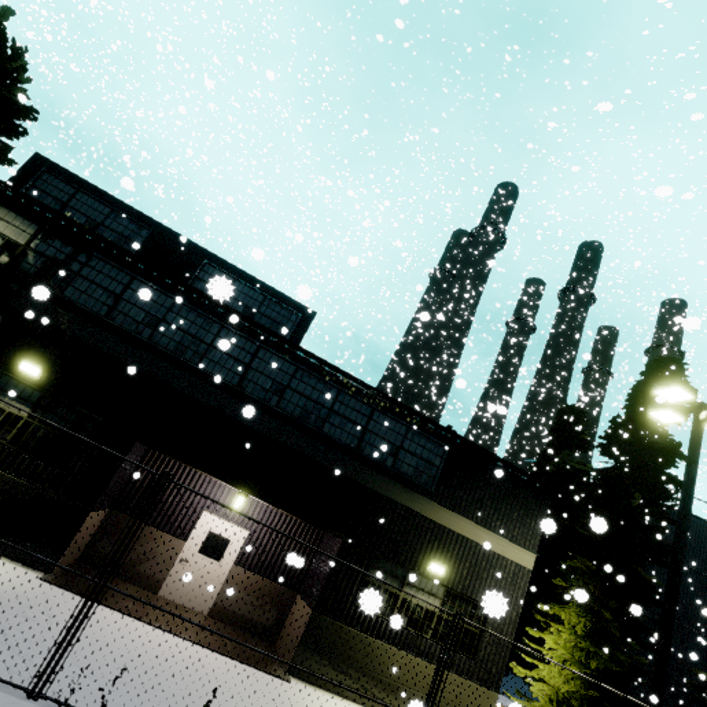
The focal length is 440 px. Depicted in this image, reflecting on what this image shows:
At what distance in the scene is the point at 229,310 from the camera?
12626mm

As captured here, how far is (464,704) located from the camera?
1155cm

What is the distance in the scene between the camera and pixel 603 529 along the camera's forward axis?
2.59m

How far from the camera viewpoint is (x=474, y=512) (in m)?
13.2

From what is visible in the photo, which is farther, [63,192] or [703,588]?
[703,588]

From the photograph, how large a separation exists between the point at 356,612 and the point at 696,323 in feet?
35.4

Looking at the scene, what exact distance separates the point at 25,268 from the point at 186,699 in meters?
10.8

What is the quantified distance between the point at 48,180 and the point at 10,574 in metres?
12.8

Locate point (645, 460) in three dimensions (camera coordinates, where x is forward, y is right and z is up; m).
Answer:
(24.20, 16.39, -6.07)

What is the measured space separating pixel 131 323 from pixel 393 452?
8255mm

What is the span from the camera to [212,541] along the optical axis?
12737 mm

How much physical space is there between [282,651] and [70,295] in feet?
36.5

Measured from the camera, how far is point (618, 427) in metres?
23.5

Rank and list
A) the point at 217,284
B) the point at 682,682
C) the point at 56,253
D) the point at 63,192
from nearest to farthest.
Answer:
the point at 217,284 < the point at 56,253 < the point at 63,192 < the point at 682,682

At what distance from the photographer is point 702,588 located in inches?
942

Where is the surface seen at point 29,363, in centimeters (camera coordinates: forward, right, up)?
(1075, -788, -27)

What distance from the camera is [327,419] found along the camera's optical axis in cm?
1285

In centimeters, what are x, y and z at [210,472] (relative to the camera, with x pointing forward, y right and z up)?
(1091, -359, -303)

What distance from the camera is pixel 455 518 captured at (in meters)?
13.0

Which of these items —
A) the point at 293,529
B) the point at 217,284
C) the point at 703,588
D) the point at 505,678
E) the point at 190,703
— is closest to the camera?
the point at 217,284

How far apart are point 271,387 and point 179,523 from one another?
189 inches

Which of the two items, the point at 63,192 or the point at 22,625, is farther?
the point at 63,192

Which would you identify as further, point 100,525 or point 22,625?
point 100,525
